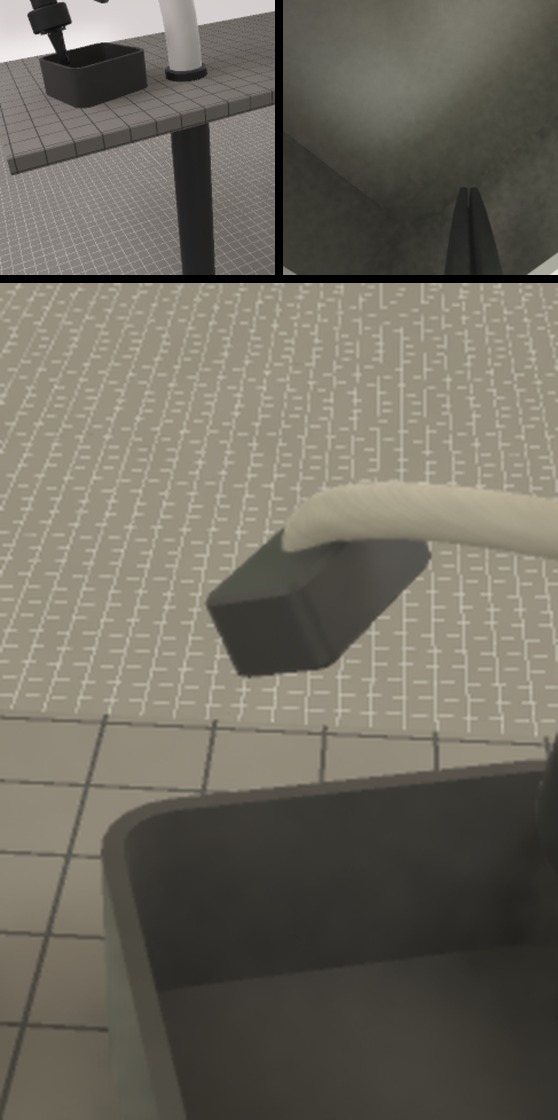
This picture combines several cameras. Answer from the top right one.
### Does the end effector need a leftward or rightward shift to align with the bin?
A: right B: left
B

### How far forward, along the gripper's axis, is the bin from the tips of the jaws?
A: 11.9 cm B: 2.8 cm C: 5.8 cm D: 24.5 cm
C

